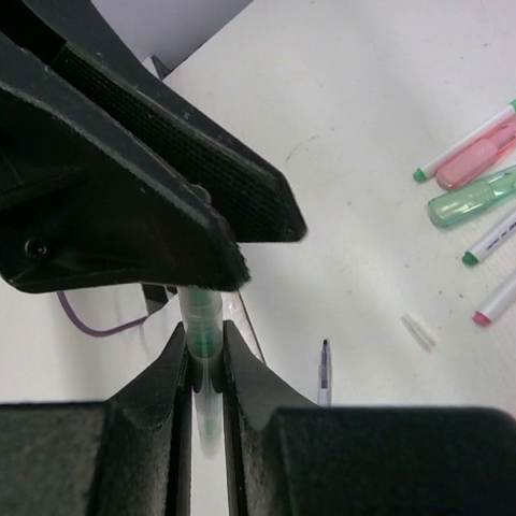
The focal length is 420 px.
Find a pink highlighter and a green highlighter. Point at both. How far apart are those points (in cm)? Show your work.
Pink highlighter: pixel (481, 155), depth ≈ 35.8 cm
Green highlighter: pixel (453, 209), depth ≈ 36.0 cm
Gap in the image plane ≈ 5.2 cm
Depth gap = 36.0 - 35.8 = 0.2 cm
Straight-line distance = √(gap in the image plane² + depth gap²) = √(5.2² + 0.2²) = 5.2 cm
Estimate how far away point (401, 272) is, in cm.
38.1
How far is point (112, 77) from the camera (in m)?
0.086
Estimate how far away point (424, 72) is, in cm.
42.0
